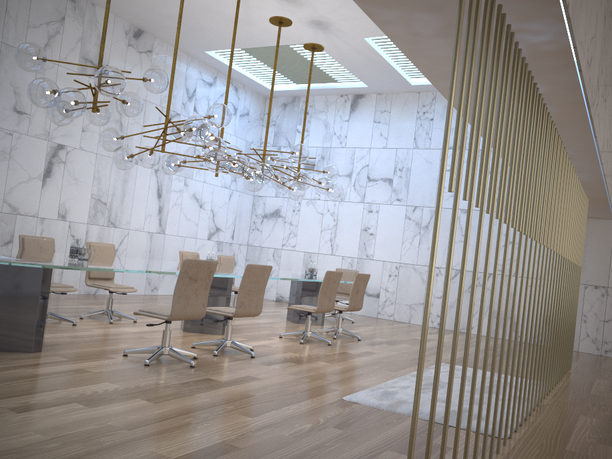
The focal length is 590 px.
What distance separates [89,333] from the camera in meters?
6.57

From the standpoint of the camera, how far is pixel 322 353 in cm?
717

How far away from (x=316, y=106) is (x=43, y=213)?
6.99 m

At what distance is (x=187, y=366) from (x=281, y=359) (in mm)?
1298

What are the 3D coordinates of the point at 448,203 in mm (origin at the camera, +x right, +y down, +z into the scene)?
(2971, -536, 12411)

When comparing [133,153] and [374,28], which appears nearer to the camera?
[133,153]

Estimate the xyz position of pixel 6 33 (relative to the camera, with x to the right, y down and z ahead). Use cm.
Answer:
(-446, -291, 879)

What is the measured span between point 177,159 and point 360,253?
21.4ft

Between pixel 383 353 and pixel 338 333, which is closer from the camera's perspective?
pixel 383 353

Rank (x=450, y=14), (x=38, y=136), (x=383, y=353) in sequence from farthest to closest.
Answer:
(x=38, y=136) → (x=383, y=353) → (x=450, y=14)

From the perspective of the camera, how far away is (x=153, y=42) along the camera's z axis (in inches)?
449

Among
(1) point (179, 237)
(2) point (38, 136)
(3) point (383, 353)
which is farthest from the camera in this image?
(1) point (179, 237)

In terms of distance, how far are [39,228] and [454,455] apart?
8.44 metres

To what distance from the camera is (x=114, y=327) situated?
7.15 metres

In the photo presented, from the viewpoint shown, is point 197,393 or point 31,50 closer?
point 197,393

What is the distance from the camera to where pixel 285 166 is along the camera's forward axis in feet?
29.4

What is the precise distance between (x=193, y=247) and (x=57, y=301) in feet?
13.6

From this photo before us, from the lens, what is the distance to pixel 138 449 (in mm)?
3148

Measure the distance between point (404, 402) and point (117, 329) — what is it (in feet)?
12.2

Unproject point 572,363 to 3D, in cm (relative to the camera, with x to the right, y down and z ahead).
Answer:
(408, 206, 909)

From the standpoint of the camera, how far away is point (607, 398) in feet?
21.2

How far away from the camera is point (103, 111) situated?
6517mm

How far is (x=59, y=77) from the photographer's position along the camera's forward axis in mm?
9648
